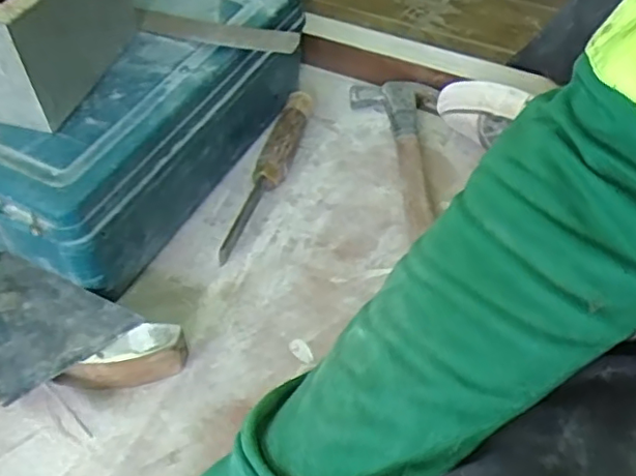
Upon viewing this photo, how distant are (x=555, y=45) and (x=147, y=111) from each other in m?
0.397

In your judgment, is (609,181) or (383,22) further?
(383,22)

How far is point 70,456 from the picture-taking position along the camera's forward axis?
43.1cm

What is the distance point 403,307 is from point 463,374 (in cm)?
4.0

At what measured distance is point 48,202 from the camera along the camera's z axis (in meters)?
0.422

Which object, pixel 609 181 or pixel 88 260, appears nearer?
pixel 609 181

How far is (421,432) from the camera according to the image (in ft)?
0.940

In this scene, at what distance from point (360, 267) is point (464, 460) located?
23.5 centimetres

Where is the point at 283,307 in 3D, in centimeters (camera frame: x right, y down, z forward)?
(-2.8, 5.6, 50.7)

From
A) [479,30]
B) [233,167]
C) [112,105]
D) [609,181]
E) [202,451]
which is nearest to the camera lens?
[609,181]

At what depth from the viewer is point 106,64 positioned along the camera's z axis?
1.668 feet

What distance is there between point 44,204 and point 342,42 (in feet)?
1.199

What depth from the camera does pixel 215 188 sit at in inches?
22.81

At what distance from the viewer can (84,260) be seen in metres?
0.447

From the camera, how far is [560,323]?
0.279 meters

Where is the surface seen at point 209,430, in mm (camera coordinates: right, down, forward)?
(-76, 136, 444)

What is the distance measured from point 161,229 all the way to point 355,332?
273mm

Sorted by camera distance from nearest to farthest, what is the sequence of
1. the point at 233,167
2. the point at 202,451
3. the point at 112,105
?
the point at 202,451
the point at 112,105
the point at 233,167

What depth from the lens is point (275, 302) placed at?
51.0 centimetres

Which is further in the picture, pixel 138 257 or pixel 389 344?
pixel 138 257

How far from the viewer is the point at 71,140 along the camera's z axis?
0.456 metres

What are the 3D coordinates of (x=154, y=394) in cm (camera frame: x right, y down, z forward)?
(-11.9, 11.4, 45.7)
